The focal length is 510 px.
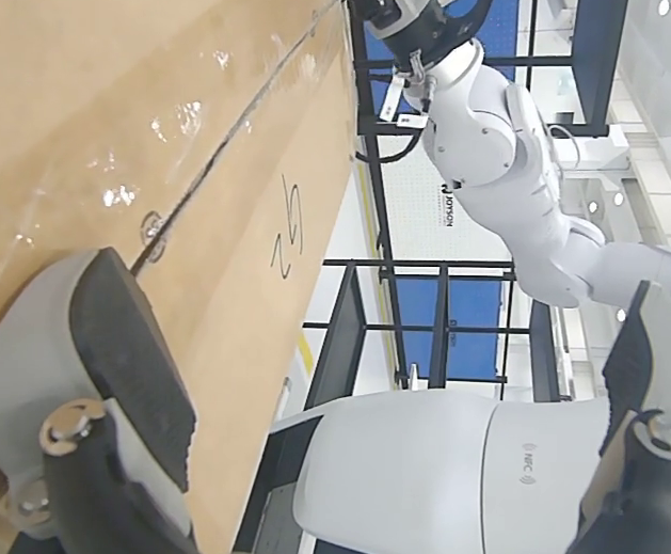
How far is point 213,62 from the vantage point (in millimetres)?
154

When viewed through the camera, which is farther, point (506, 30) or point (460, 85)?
point (506, 30)

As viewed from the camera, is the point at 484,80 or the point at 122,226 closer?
the point at 122,226

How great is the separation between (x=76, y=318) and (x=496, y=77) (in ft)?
1.52

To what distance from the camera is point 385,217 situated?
358.4cm

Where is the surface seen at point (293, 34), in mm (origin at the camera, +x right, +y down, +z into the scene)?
(-18, -105, 221)

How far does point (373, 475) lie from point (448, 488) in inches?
2.96

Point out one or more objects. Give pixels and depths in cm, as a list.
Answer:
- box (4, 14): 8.4 cm

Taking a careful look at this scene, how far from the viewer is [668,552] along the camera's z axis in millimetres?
64

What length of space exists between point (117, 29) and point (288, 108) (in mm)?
113

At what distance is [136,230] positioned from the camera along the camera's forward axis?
122 millimetres

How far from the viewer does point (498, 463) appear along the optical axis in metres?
0.45

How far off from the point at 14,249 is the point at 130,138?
41mm

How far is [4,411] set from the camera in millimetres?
82

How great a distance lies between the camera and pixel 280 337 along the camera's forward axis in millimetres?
221

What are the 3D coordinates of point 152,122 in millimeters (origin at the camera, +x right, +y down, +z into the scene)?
(-44, -37, 126)

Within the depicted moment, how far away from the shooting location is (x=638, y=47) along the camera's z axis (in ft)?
17.03

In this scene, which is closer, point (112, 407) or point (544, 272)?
point (112, 407)
